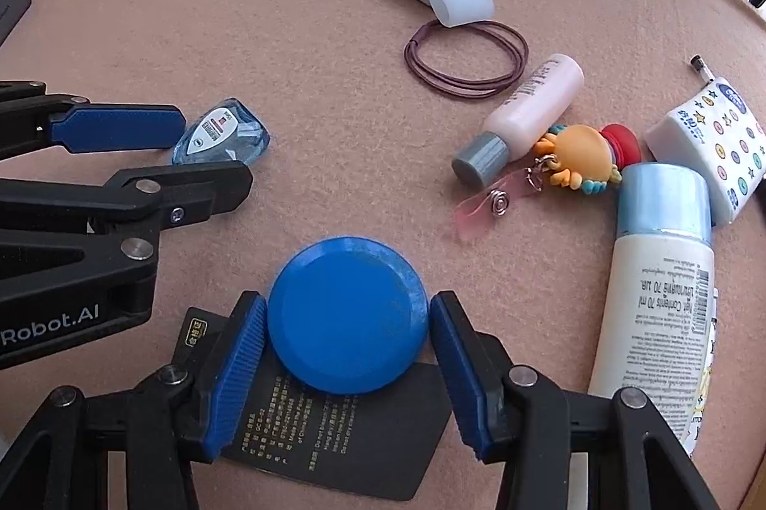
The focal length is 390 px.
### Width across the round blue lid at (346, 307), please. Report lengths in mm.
48mm

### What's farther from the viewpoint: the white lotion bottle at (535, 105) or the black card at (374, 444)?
the white lotion bottle

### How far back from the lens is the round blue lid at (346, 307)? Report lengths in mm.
112mm

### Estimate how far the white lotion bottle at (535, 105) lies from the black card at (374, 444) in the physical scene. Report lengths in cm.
13.1cm

